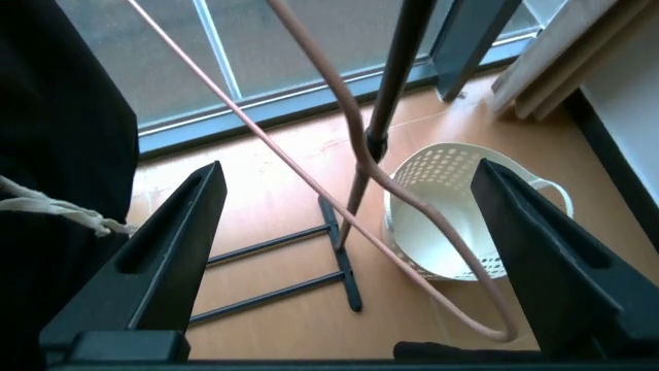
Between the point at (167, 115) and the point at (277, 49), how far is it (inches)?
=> ~18.9 inches
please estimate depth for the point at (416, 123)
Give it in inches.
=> ~50.2 inches
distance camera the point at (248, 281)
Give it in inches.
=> ~42.6 inches
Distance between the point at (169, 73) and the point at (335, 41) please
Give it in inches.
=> ~21.2 inches
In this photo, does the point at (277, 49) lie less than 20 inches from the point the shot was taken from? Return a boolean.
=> false
